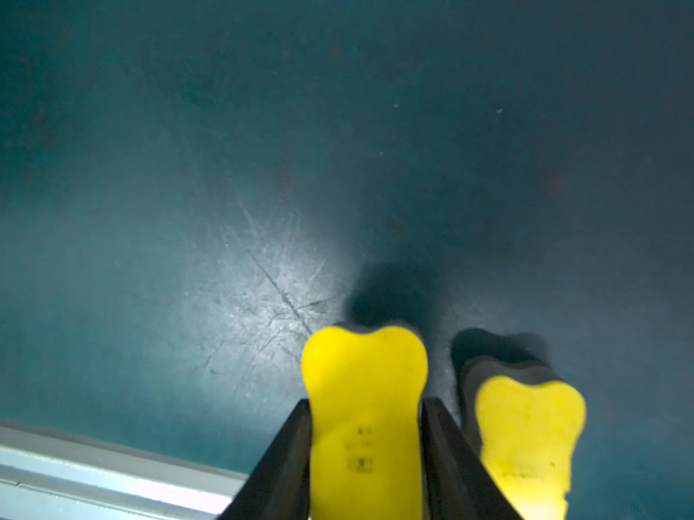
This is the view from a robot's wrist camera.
Q: How far would I have to move to get from the yellow eraser at (365,382) to the aluminium rail at (71,468) in a straight line?
(1) 16.7 centimeters (2) 29.5 centimeters
A: (1)
Q: Give the range difference of the aluminium rail at (71,468) relative to the yellow eraser at (365,382).
(1) 4.7 centimeters (2) 6.9 centimeters (3) 9.9 centimeters (4) 3.3 centimeters
A: (2)
Q: please estimate depth for the surface at (227,386)
(1) 13.4 centimeters (2) 3.5 centimeters (3) 6.8 centimeters
A: (1)
Q: In this photo, does the surface at (47,163) lie less than 9.9 centimeters from the point the shot was taken from?
(1) No (2) Yes
A: (1)
Q: What depth would a depth sensor at the camera report for the surface at (553,313)?
(1) 11.5 centimeters (2) 6.0 centimeters
A: (1)
Q: quick q: the surface at (282,47) farther from cam than the surface at (234,396)?
(1) No (2) Yes
A: (1)
Q: how far away is the surface at (660,456) from the camera in this shot
(1) 17.7 centimeters (2) 11.8 centimeters
A: (2)
Q: What's the spatial distance between the surface at (282,47) and the surface at (553,313)?
(1) 14.5 centimeters (2) 9.6 centimeters
A: (1)
